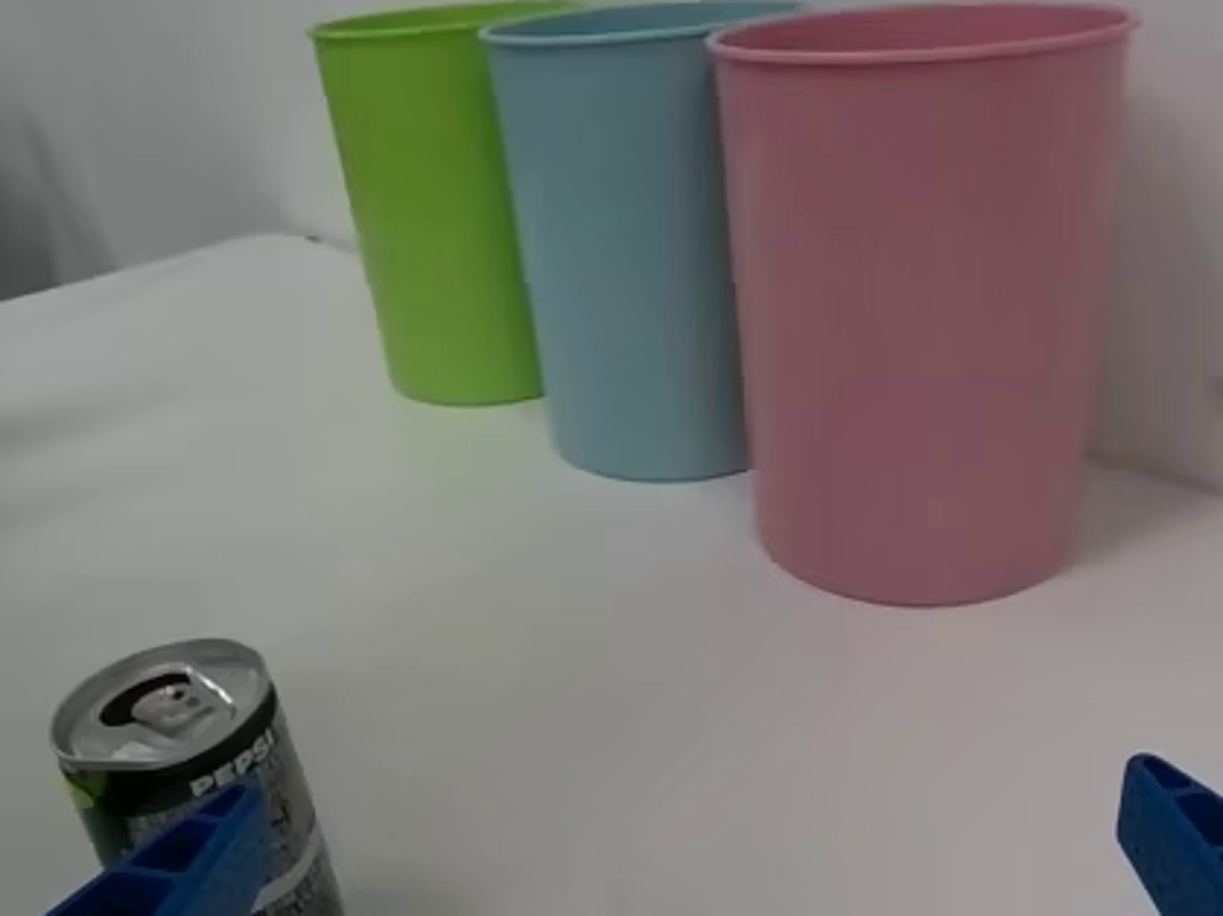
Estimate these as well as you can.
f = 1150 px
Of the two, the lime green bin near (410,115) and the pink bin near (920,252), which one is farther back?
the lime green bin

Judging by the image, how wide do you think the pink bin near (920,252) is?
14.5 centimetres

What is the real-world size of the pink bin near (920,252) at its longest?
26.6 centimetres

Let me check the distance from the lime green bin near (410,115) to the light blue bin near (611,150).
16.9 centimetres

